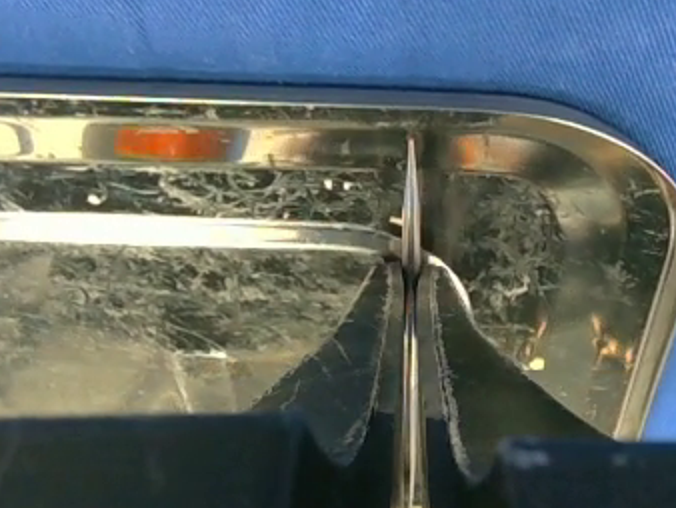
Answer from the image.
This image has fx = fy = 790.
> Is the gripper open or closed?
Closed on a thin metal instrument
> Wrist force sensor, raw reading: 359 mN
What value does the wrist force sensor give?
The wrist force sensor reads 359 mN.
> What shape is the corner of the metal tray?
The corner of the tray is rounded.
> How far from the camera would you say the tray at [653, 301] is? I need it in centimetres. Answer in a sentence.
The picture puts the tray at [653, 301] at a depth of 14.0 cm.
> Find the distance between the spot at pixel [397, 403] and the camera. I need it in centimetres. Answer in a sentence.
The distance between the lens and the spot at pixel [397, 403] is 8.5 cm.
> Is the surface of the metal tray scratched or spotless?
Scratched
> Work out how far the thin silver instrument at [413, 201] is from the camera's viewpoint. I need it in centimetres. Answer in a sentence.
The distance between the camera and the thin silver instrument at [413, 201] comes out to 13.0 cm.
> Between the spot at pixel [575, 477] and the spot at pixel [557, 313], which is at greater depth? Answer in a sentence.
Between the spot at pixel [557, 313] and the spot at pixel [575, 477], the one that lies farther from the camera is the spot at pixel [557, 313].
